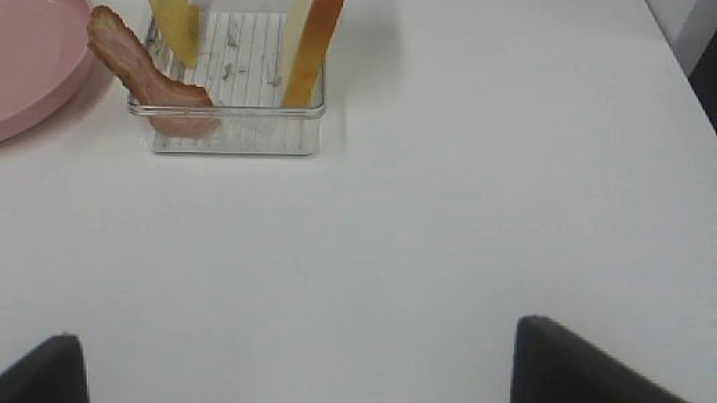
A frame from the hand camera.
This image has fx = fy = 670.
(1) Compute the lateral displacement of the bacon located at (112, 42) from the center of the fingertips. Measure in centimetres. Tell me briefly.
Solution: Close to 10.7 centimeters to the left.
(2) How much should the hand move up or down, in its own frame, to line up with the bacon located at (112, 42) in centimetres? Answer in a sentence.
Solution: That's 1.3 centimeters up, gripper frame.
